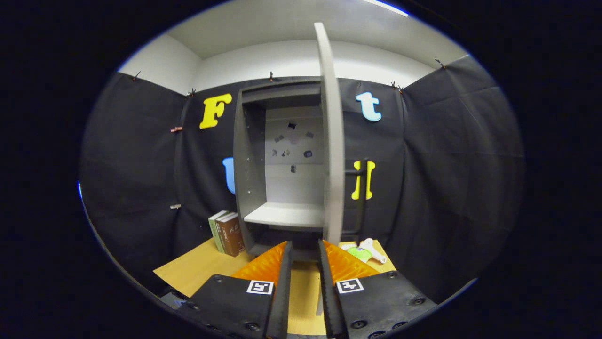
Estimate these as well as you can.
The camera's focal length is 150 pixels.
What's the depth of the pale shelf near (x=286, y=214) in this frame in centimeters?
Answer:
Roughly 65.1 cm.
Between the spot at (x=257, y=112) and the spot at (x=291, y=64), which is nearer the lens?
Answer:
The spot at (x=257, y=112).
Straight-line distance, the spot at (x=305, y=69) to the pale shelf near (x=286, y=214) in centimeters?
Answer:
Roughly 117.1 cm.
